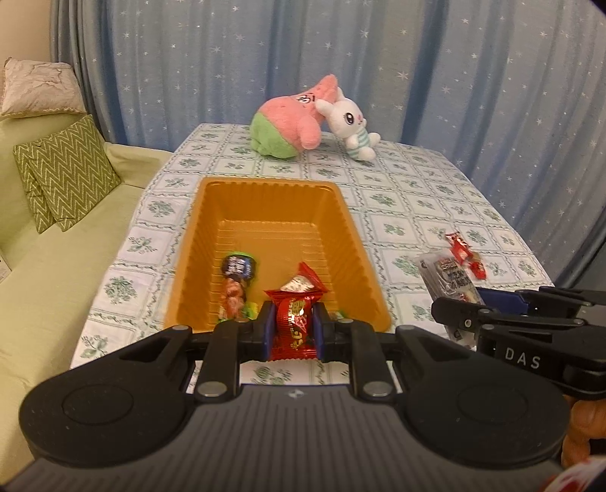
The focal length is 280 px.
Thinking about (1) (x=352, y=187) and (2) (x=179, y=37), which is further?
(2) (x=179, y=37)

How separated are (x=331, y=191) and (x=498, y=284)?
0.339 m

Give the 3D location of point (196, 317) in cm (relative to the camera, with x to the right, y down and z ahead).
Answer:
(-10.3, 8.2, 27.5)

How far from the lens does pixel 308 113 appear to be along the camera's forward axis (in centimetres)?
57.7

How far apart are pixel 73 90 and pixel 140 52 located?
0.352 metres

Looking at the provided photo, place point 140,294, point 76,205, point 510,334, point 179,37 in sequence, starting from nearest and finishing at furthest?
point 510,334 → point 140,294 → point 179,37 → point 76,205

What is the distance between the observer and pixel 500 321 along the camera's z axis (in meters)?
0.125

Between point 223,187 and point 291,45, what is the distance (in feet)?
2.331

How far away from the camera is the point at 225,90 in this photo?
901mm

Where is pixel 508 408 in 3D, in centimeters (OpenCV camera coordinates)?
(4.9, 3.9, 4.2)

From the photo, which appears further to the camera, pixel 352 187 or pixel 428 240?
pixel 352 187

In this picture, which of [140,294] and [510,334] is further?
[140,294]

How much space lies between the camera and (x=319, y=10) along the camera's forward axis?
66.5cm

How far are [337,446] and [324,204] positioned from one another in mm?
412

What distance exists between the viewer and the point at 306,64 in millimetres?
792

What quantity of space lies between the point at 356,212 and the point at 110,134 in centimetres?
124.8

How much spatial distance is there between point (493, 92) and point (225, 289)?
3.414ft

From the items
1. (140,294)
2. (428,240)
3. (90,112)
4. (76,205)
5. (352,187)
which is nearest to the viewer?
(140,294)

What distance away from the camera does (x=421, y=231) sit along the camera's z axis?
48.0 cm

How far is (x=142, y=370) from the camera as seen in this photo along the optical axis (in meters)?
0.062

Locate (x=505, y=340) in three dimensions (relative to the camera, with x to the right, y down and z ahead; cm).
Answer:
(10.9, 5.2, 10.9)

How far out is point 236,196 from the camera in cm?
42.7

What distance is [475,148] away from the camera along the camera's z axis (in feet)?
2.820
